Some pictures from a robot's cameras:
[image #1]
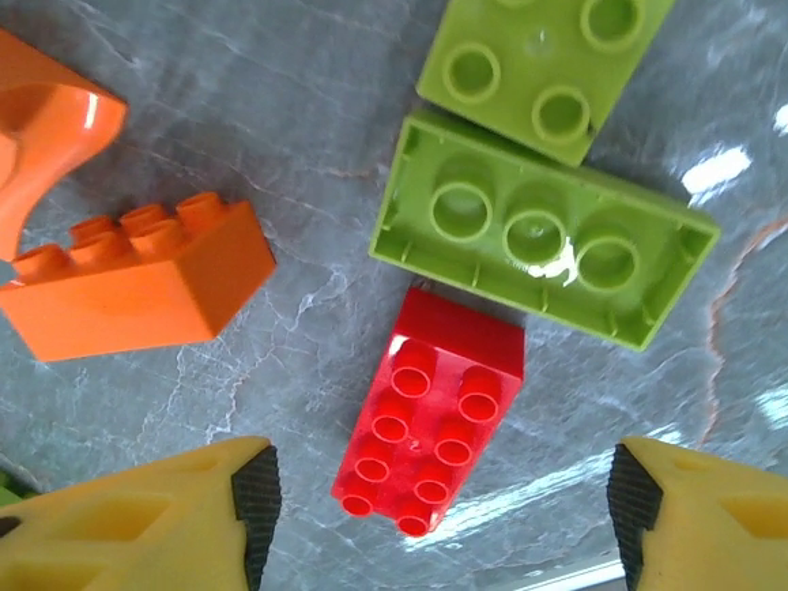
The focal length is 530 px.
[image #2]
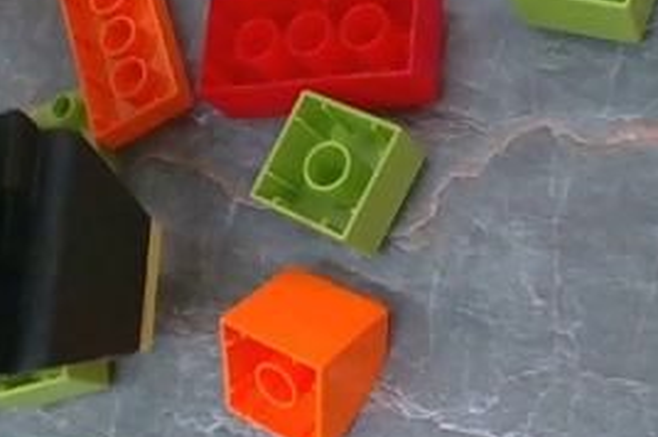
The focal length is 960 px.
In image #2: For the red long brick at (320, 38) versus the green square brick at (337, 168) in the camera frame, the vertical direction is up.
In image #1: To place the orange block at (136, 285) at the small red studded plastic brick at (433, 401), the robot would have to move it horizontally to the right in the image.
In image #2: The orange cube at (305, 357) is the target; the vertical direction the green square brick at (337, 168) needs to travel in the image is down.
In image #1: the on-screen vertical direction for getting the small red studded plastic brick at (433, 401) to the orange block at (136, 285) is up
